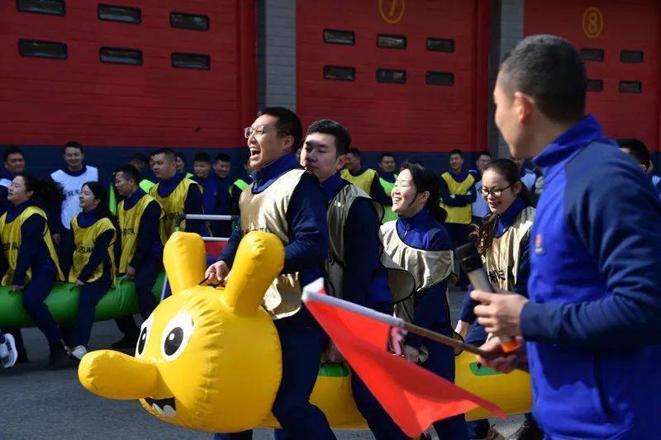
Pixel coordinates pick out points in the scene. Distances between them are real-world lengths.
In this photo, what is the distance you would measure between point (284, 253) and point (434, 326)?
4.15ft

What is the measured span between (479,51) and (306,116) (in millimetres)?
3986

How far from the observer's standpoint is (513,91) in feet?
7.16

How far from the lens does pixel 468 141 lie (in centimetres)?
1652

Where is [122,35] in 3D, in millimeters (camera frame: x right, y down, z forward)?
(-3061, -2714, 12641)

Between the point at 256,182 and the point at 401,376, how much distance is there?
1.59 metres

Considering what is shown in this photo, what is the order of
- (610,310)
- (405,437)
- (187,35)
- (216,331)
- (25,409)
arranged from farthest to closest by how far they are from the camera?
1. (187,35)
2. (25,409)
3. (405,437)
4. (216,331)
5. (610,310)

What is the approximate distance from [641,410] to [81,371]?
223cm

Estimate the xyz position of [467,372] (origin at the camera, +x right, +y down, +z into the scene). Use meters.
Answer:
(0.76, 0.85, 4.77)

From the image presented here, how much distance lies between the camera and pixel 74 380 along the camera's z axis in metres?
7.11

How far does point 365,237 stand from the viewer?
4.04m

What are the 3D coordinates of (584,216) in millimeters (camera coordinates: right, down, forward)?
(593, -8, 2002)

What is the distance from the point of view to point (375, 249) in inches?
160

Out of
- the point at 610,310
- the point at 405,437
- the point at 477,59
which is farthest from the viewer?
the point at 477,59

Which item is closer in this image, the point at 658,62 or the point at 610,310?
the point at 610,310

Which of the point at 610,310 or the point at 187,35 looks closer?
the point at 610,310

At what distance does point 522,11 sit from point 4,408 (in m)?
13.2

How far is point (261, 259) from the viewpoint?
3473 millimetres

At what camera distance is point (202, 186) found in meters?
11.4

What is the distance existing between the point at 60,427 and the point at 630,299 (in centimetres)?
475

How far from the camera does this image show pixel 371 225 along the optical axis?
4.06 m

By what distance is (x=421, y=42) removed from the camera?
15.8 meters

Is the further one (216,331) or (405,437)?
(405,437)
